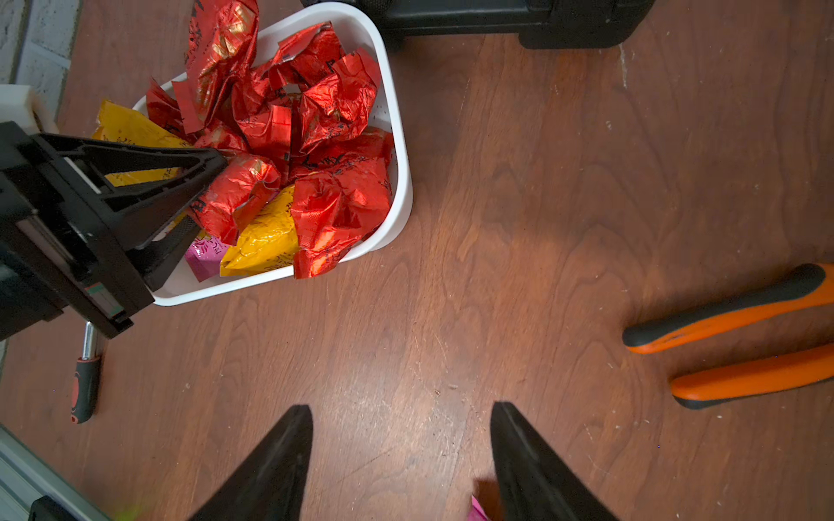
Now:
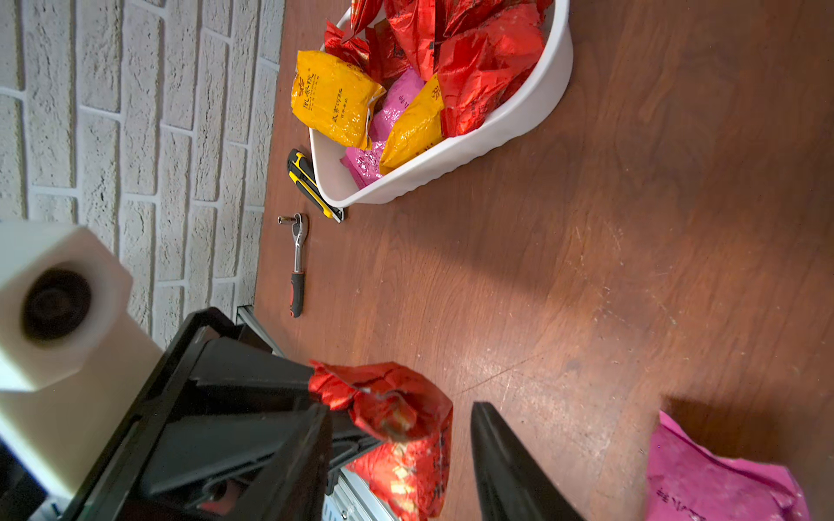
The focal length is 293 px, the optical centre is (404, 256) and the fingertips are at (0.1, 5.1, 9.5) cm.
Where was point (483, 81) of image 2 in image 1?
[336, 235]
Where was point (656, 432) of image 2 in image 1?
[469, 513]
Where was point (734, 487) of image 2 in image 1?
out of view
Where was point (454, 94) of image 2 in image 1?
[308, 236]
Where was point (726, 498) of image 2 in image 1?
out of view
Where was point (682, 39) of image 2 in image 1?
[482, 206]
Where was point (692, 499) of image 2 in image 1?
out of view
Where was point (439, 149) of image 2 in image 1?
[290, 274]
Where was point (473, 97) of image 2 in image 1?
[326, 245]
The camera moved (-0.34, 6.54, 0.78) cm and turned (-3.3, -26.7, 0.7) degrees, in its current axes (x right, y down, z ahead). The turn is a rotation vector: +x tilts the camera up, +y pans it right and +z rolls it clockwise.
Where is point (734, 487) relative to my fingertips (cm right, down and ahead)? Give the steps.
In image 1: out of view, so can't triangulate
Estimated depth ~ 12.7 cm
Right of the camera ~ 14.3 cm
Down from the camera ~ 9.4 cm
From the fingertips = (right, down, depth) - fingertips = (14.3, 9.4, 12.7) - (0.1, 5.1, 9.5) = (14.2, 4.3, 3.2) cm
If I closed now, would that point be between the fingertips? no
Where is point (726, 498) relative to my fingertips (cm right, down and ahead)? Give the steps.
In image 1: out of view, so can't triangulate
Estimated depth ~ 12.7 cm
Right of the camera ~ 14.0 cm
Down from the camera ~ 9.8 cm
From the fingertips = (right, down, depth) - fingertips = (14.0, 9.8, 12.7) - (0.1, 5.1, 9.5) = (13.9, 4.7, 3.2) cm
If I closed now, would that point be between the fingertips? no
